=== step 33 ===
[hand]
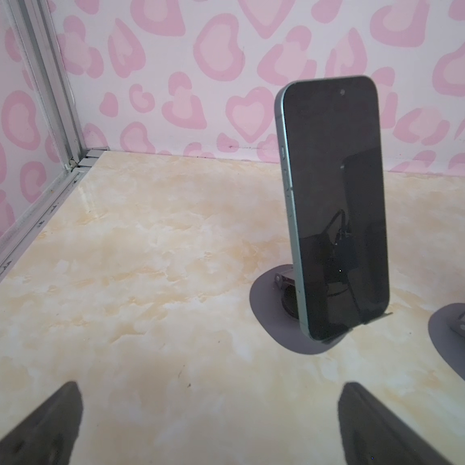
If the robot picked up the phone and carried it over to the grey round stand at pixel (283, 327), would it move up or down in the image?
down
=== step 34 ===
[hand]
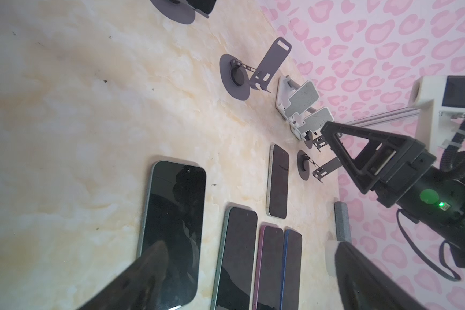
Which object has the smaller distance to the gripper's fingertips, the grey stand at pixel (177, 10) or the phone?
phone
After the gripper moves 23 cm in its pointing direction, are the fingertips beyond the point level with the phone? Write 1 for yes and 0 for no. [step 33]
1
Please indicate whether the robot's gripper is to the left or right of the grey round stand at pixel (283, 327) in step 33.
left
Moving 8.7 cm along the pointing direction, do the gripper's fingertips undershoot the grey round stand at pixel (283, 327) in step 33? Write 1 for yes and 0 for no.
1
